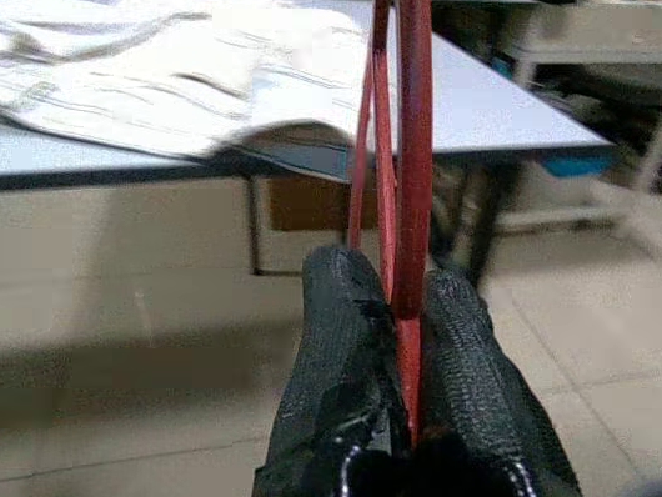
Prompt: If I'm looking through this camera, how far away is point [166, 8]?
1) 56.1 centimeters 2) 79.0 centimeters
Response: 1

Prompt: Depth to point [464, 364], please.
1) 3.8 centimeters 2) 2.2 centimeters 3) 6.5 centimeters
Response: 3

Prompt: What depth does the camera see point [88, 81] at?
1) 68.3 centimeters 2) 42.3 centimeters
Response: 2

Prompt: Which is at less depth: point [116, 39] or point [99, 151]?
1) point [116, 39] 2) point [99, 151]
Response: 2

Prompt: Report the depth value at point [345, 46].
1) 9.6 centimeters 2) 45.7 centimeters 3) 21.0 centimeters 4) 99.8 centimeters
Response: 2

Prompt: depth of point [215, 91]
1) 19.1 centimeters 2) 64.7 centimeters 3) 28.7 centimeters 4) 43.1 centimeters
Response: 4

